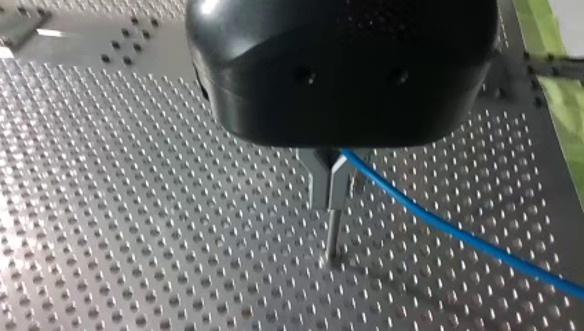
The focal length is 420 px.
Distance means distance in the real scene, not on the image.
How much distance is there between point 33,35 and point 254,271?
0.48 meters

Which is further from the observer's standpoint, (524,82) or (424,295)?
(524,82)

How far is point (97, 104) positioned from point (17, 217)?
0.16 meters

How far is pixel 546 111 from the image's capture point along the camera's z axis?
473 millimetres

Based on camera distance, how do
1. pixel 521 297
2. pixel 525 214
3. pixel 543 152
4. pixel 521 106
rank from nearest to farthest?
pixel 521 297 < pixel 525 214 < pixel 543 152 < pixel 521 106

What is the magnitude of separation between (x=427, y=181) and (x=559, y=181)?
0.424ft

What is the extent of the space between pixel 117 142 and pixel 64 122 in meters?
0.07

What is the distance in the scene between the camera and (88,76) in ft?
1.70

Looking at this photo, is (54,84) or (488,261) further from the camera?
(54,84)

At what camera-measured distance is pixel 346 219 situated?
38.7 cm

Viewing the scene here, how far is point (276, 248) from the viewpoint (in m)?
0.37

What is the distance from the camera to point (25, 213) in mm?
393

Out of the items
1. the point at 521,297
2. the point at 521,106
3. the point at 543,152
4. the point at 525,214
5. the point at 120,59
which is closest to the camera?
the point at 521,297

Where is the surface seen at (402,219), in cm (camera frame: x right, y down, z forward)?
(9.8, 3.8, 38.7)

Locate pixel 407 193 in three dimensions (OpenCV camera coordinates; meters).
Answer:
(0.107, 0.015, 0.405)

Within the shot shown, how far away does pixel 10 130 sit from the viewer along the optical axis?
0.46 metres

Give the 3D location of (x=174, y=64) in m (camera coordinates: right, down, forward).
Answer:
(-0.155, -0.145, 0.531)

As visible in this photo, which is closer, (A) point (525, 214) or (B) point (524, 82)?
(A) point (525, 214)

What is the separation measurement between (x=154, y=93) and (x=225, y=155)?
0.442 ft

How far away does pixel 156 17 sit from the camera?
0.60 metres

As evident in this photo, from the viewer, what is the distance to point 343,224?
0.38 m

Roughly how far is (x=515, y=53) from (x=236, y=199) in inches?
16.12

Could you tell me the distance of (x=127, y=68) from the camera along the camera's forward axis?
526 mm
